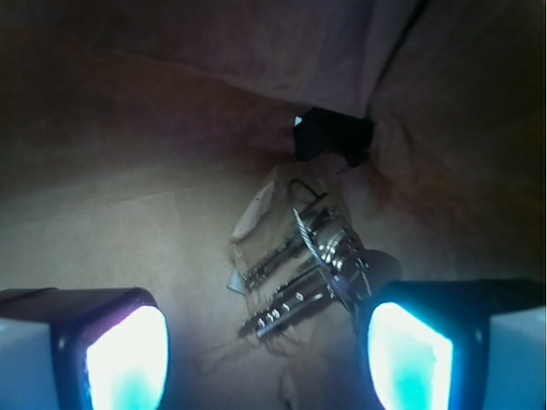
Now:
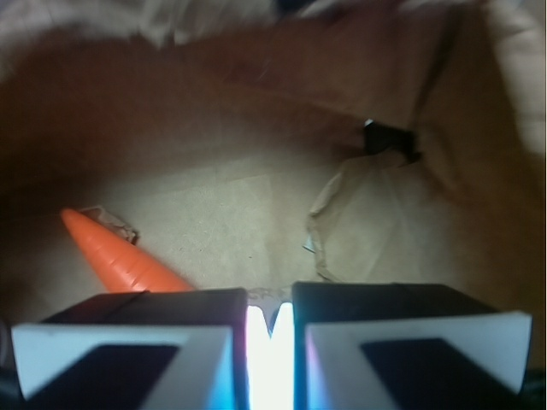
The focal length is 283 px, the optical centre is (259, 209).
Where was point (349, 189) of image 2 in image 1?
[281, 204]
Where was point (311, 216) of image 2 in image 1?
[235, 243]
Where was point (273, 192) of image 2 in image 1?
[180, 215]
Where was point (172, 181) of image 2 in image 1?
[22, 207]
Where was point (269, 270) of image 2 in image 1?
[182, 329]
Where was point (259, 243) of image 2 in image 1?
[164, 290]
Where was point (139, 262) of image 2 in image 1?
out of view
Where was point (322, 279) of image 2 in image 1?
[259, 331]
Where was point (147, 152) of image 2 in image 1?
out of view
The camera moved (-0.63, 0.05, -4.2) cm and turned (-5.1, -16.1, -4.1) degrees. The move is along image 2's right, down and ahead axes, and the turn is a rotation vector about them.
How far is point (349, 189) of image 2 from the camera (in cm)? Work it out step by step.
In image 1: (281, 204)
Lens distortion: small
Without the rotation = (281, 204) rotated by (5.1, 16.1, 4.1) degrees = (367, 182)
Parallax in x = 367 − 349 = 18 px
Pixels from centre = 367 − 259 = 108 px
Depth = (focal length × move right − pixels from centre × move ahead) / parallax = (283 × (-0.63) − 108 × (-4.2)) / 18 = (-178.29 − (-453.6)) / 18 = 275.31 / 18 = 15.3 cm
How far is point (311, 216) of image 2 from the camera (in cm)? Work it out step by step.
In image 1: (235, 243)
Lens distortion: small
Without the rotation = (235, 243) rotated by (5.1, 16.1, 4.1) degrees = (314, 219)
Parallax in x = 314 − 311 = 3 px, too small to triangulate
Depth by eye ≈ 15.3 cm
